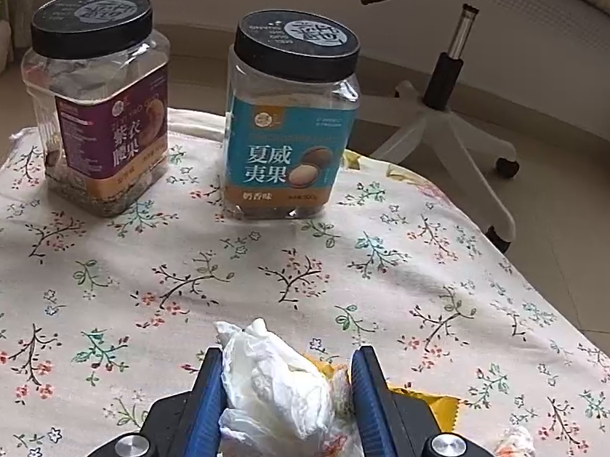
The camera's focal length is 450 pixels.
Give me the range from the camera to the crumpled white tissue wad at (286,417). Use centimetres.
9.9 centimetres

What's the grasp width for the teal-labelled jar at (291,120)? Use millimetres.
93 millimetres

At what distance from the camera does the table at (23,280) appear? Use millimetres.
300 millimetres

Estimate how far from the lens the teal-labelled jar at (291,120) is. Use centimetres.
30.9 centimetres

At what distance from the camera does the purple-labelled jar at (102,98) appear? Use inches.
10.9 inches

